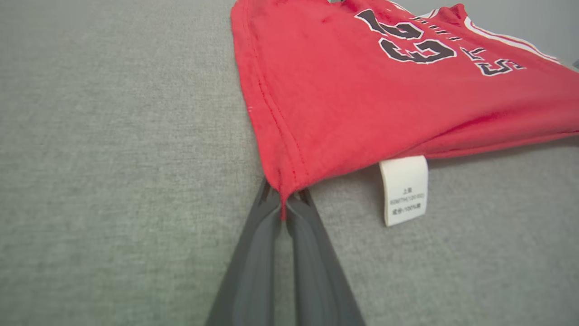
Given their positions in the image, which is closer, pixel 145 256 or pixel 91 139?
pixel 145 256

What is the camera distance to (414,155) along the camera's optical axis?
0.12 metres

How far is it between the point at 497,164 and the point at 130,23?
305mm

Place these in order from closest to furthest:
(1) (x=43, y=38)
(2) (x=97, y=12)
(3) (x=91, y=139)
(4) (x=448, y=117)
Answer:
1. (3) (x=91, y=139)
2. (4) (x=448, y=117)
3. (1) (x=43, y=38)
4. (2) (x=97, y=12)

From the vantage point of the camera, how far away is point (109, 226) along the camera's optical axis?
0.293 ft

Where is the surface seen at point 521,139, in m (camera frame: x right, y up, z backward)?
(0.167, 0.013, -0.152)

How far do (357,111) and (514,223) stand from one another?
110mm

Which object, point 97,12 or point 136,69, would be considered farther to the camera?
point 97,12

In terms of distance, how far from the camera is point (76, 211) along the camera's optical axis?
0.296 feet

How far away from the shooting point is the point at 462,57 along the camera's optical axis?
8.39 inches

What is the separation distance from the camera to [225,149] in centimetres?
11.8

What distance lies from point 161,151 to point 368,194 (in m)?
0.11

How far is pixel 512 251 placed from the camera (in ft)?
0.36

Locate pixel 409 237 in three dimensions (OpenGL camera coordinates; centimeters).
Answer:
(5.8, -3.9, -10.6)

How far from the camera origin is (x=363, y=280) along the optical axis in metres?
0.09

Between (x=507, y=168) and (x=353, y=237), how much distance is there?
129 millimetres

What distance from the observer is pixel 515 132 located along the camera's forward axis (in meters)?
0.14

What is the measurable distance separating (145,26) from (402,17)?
0.27 meters

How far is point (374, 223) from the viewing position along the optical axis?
10.7 cm

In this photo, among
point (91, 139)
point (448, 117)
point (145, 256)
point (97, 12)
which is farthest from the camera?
point (97, 12)

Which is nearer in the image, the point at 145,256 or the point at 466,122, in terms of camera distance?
the point at 145,256

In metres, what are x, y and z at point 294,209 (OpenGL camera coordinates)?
(0.002, -0.018, -0.076)

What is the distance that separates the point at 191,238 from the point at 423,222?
0.11m
